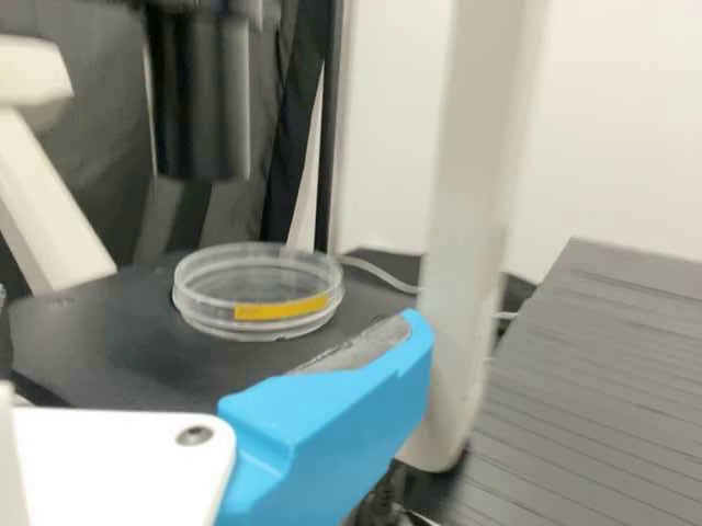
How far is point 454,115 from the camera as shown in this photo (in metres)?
0.16

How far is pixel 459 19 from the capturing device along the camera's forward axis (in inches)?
6.12

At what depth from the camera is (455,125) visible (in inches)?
6.40

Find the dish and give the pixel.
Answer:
(258, 292)

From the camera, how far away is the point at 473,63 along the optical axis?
0.15 m

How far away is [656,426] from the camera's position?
0.26 metres

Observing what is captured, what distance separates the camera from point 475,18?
15.2 centimetres

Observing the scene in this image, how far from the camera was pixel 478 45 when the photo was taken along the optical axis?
15.3 cm

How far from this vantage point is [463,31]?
0.15m
